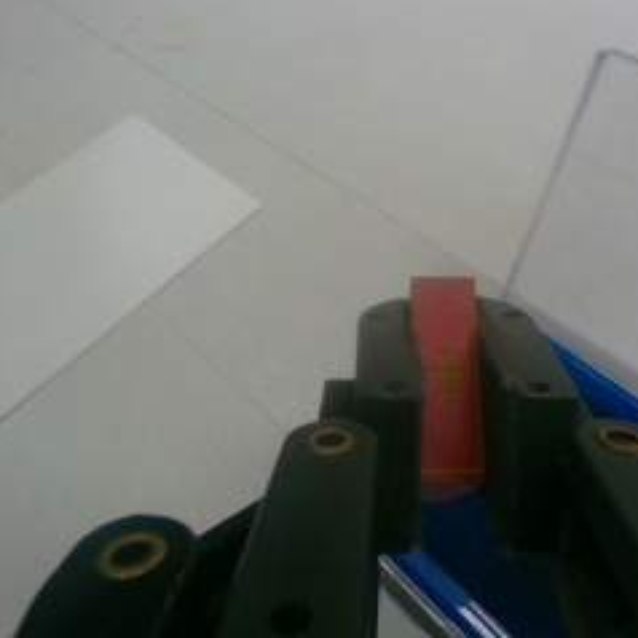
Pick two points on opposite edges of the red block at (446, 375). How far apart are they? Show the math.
True span ≈ 3.9 cm
Edges: (441, 278), (454, 498)
Span in the image = √((454 − 441)² + (498 − 278)²) = 220 px
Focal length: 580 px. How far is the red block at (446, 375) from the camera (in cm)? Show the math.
Depth = focal length × true span ÷ span in the image = 580 × 3.9 ÷ 220 = 10.3 cm
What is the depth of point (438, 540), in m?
0.158
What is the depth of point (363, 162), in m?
0.260
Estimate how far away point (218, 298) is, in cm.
22.8
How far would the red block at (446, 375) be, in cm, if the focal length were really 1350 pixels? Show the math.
Depth = focal length × true span ÷ span in the image = 1350 × 3.9 ÷ 220 = 23.9 cm
